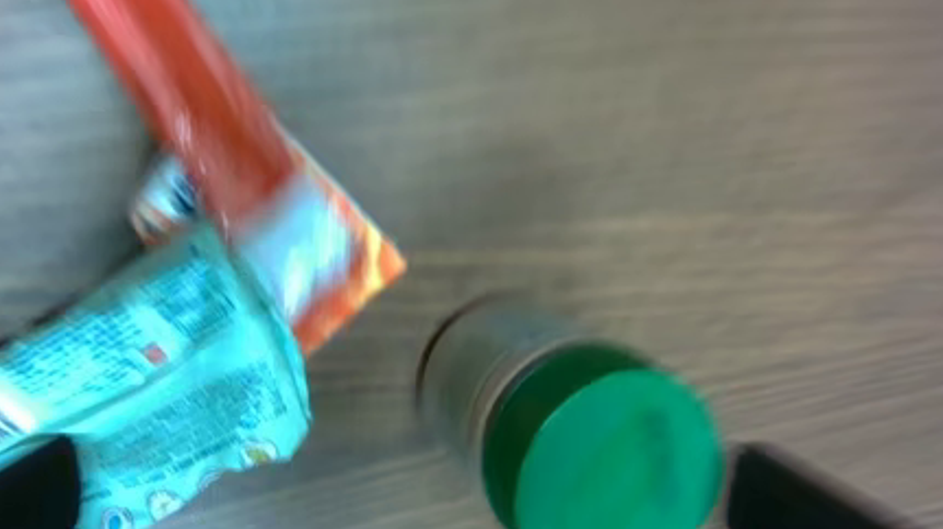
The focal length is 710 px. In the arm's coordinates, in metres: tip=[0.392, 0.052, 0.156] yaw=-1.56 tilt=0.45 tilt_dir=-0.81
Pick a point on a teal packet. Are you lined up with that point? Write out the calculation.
Teal packet: pixel (160, 372)
Going straight down, the gripper lands at: (273, 282)
Offset right in the picture ~ -0.033 m
Offset up in the picture ~ -0.024 m
Picture right, in the arm's axes = (cos(yaw), sin(yaw)) = (cos(-1.56), sin(-1.56)) = (0.011, -1.000)
Picture up, in the arm's axes = (-sin(yaw), cos(yaw)) = (1.000, 0.011)
Move = offset right * picture right + offset up * picture up = -0.033 * (0.011, -1.000) + (-0.024) * (1.000, 0.011) = (-0.024, 0.033) m
Target = tip + move = (0.392, 0.052) + (-0.024, 0.033) = (0.368, 0.085) m
Distance to move = sqrt((-0.024)**2 + 0.033**2) = 0.041 m
Lined up (within 0.02 m)? 0.041 >= 0.02, so no
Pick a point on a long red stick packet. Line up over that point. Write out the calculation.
Long red stick packet: pixel (324, 261)
Going straight down, the gripper lands at: (273, 282)
Offset right in the picture ~ 0.017 m
Offset up in the picture ~ 0.004 m
Picture right, in the arm's axes = (cos(yaw), sin(yaw)) = (cos(-1.56), sin(-1.56)) = (0.011, -1.000)
Picture up, in the arm's axes = (-sin(yaw), cos(yaw)) = (1.000, 0.011)
Move = offset right * picture right + offset up * picture up = 0.017 * (0.011, -1.000) + 0.004 * (1.000, 0.011) = (0.004, -0.017) m
Target = tip + move = (0.392, 0.052) + (0.004, -0.017) = (0.396, 0.035) m
Distance to move = sqrt(0.004**2 + (-0.017)**2) = 0.017 m
Lined up already (within 0.02 m)? 0.017 < 0.02, so yes
